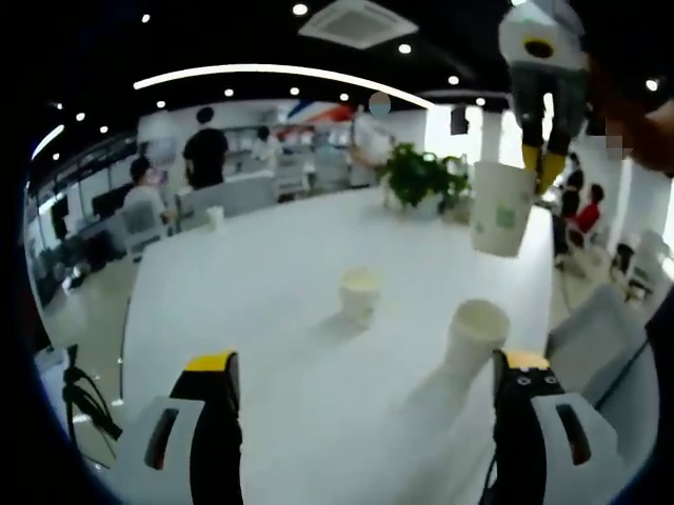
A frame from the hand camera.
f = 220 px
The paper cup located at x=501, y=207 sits sixteen centimetres from the camera.
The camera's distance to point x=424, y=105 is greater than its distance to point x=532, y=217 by three hundred sixty-two centimetres.
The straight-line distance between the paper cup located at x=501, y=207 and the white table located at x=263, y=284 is forty-six centimetres.
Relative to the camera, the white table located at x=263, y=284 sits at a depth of forty-six centimetres.
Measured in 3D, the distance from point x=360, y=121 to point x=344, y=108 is four hundred seventy-nine centimetres.
